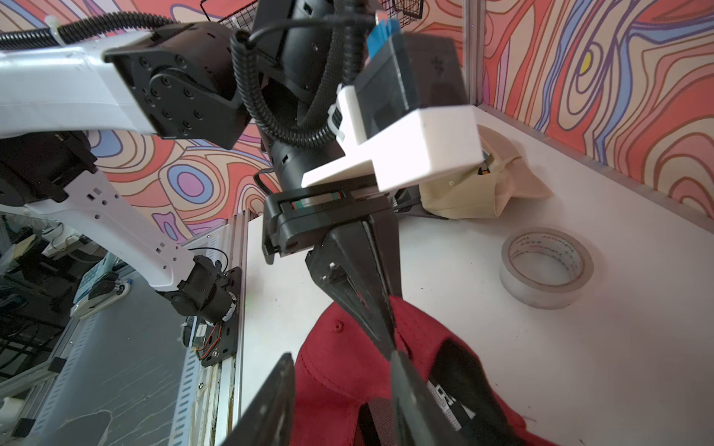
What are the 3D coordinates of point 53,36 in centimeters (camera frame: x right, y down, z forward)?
(-21.6, -12.9, 18.5)

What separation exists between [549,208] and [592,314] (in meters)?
0.18

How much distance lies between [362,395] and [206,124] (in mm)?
213

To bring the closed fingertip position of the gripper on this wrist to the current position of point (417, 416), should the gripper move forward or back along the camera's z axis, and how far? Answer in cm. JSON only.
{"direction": "back", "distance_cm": 2.6}

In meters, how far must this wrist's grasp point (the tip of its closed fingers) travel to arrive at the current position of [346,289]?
0.08

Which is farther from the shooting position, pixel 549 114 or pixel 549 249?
pixel 549 114

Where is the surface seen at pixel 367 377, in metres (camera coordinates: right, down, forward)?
(0.016, 0.098, 0.169)

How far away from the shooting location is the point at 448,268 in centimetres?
42.6

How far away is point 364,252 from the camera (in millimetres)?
145

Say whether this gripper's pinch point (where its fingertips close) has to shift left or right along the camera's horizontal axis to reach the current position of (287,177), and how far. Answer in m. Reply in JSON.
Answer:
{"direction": "left", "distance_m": 0.042}

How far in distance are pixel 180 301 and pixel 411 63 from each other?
1.650ft

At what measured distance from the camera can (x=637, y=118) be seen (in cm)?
39.0

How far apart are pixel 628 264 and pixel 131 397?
856 millimetres

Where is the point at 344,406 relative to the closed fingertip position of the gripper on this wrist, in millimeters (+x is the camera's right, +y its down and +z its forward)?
(-1, 74, 86)

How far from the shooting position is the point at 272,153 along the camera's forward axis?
190mm

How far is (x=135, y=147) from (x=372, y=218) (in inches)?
27.23

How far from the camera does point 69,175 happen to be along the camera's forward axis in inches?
11.34

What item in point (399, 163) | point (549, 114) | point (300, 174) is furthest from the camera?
point (549, 114)

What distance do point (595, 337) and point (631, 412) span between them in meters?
0.07

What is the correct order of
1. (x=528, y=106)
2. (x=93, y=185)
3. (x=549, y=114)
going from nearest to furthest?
1. (x=93, y=185)
2. (x=549, y=114)
3. (x=528, y=106)

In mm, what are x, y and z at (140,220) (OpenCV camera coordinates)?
(-297, -3, 363)

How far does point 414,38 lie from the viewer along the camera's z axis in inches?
3.33

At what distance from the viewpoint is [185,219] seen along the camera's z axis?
2.406 feet

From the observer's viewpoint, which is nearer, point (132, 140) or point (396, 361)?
point (396, 361)

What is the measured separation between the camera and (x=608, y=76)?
404 mm

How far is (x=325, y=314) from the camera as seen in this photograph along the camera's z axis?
196mm

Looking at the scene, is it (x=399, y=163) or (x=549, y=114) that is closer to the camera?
(x=399, y=163)
